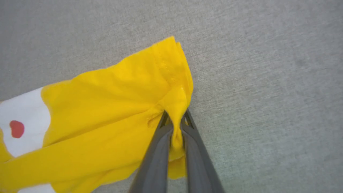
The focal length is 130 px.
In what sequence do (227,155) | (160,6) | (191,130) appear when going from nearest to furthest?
(191,130) < (227,155) < (160,6)

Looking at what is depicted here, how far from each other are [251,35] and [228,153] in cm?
9.4

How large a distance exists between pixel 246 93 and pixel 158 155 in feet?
0.259

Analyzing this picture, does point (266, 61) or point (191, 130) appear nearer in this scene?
point (191, 130)

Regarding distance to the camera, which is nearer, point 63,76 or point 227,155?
point 227,155

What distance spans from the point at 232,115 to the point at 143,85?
0.072m

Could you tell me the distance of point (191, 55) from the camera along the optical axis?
0.354 ft

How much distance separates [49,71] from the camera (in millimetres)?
133

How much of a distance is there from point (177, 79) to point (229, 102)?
0.043 meters

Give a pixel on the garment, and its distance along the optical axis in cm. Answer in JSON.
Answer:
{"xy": [112, 107], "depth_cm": 11.4}

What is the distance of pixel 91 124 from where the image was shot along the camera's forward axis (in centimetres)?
11.7

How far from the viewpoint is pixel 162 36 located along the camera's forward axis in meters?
0.114

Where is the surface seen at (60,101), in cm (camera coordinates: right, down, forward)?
(-10.6, 0.5, 12.3)

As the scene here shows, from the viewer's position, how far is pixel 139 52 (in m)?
0.109

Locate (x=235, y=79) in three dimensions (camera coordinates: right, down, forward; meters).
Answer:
(0.050, -0.013, 0.101)

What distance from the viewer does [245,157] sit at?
0.096 metres

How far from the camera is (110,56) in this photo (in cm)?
12.0

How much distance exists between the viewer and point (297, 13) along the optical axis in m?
0.101
